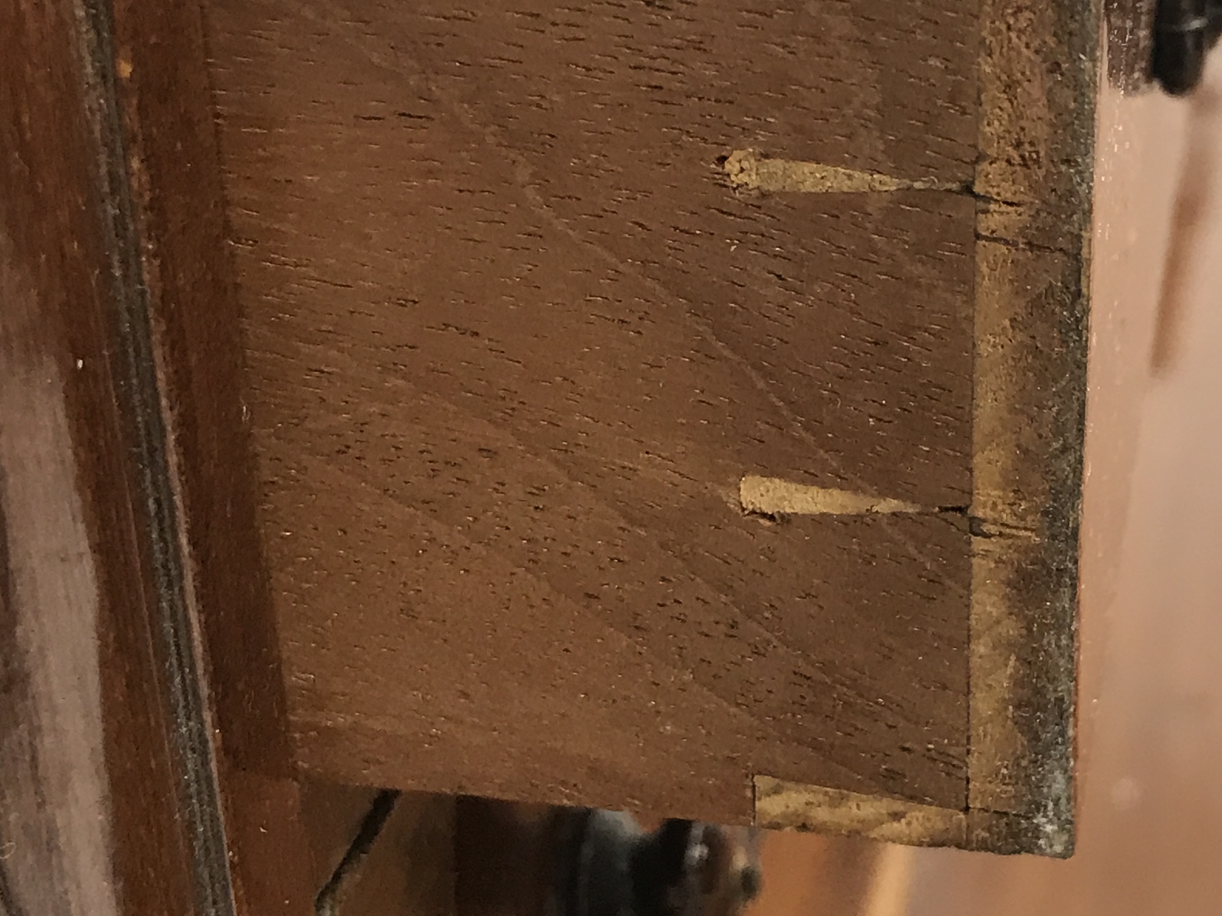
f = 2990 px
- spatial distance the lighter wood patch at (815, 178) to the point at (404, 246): 1.6 inches.
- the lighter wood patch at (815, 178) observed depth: 10.0 inches.
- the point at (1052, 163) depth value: 9.8 inches.
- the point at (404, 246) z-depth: 10.6 inches.
